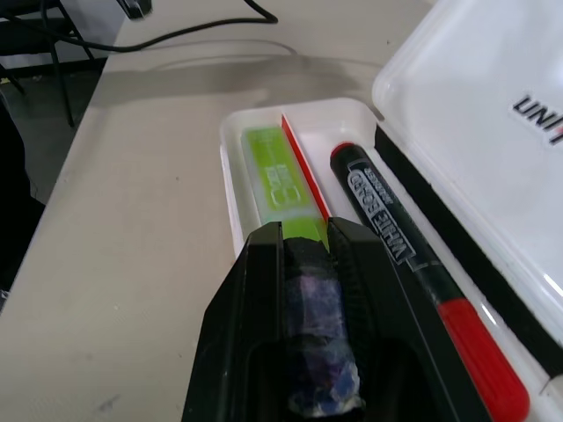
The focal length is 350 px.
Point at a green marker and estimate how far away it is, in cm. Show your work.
Position in the image: (284, 200)
Edges: (256, 202), (304, 180)
Apparent size = sqrt((304 - 256)^2 + (202 - 180)^2) = 53 px
Actual size ≈ 2.5 cm
Depth = focal length * actual size / apparent size = 350 * 2.5 / 53 = 16.5 cm
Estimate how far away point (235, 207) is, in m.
0.174
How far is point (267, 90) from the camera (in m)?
0.275
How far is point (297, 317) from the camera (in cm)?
7.1
